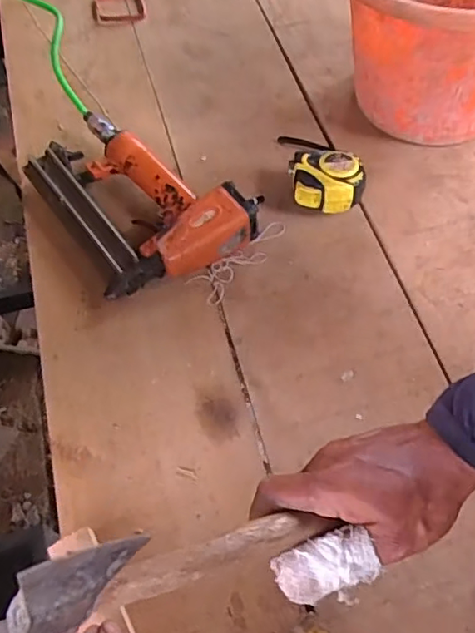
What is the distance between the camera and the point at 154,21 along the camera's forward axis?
859 mm

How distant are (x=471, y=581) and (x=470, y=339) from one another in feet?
0.748

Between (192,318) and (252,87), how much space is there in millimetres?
356

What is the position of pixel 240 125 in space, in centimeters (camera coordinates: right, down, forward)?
(0.4, -24.2, 73.2)

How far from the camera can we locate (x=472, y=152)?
0.710 metres

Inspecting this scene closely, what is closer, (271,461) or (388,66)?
(271,461)

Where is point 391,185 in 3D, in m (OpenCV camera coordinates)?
(0.182, -0.155, 0.683)

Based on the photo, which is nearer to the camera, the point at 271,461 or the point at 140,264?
the point at 271,461

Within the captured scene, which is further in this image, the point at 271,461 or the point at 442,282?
the point at 442,282

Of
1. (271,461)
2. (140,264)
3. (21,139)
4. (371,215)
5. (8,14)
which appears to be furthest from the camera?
(8,14)

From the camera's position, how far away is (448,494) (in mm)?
340

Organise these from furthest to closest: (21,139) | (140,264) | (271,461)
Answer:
(21,139)
(140,264)
(271,461)

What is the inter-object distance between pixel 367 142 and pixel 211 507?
0.479m

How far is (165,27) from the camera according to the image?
852mm

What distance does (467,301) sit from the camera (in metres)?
0.604

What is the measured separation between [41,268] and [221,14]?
1.666ft

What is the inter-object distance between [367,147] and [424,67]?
0.411 feet

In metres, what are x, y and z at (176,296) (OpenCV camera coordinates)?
(-0.064, -0.021, 0.603)

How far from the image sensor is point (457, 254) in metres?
0.631

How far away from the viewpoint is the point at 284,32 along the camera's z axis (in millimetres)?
840

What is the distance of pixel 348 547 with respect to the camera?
334 millimetres

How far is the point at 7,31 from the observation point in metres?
0.828

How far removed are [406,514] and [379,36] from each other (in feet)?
1.645
